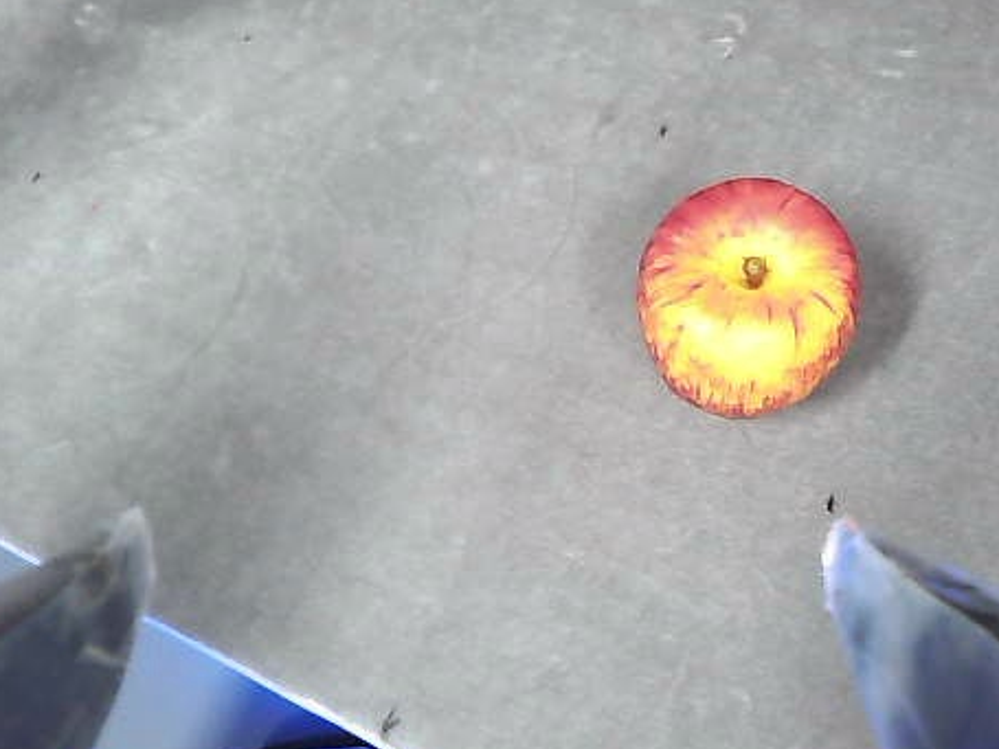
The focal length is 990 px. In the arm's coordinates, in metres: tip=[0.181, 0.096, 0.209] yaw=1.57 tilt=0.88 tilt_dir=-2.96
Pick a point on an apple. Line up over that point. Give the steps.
Apple: at (747, 293)
Spot straight below the gripper: (632, 744)
Gap right in the picture ≈ 0.048 m
Gap up in the picture ≈ 0.118 m
Picture right, in the arm's axes = (cos(yaw), sin(yaw)) = (cos(1.57), sin(1.57)) = (0.001, 1.000)
Picture up, in the arm's axes = (-sin(yaw), cos(yaw)) = (-1.000, 0.001)
Move = gap right × picture right + gap up × picture up = 0.048 × (0.001, 1.000) + 0.118 × (-1.000, 0.001) = (-0.118, 0.048) m
Target = tip + move = (0.181, 0.096) + (-0.118, 0.048) = (0.063, 0.144) m
Distance to move = √((-0.118)² + 0.048²) = 0.127 m
Lined up to begin with (within 0.02 m)? 0.127 ≥ 0.02, so no
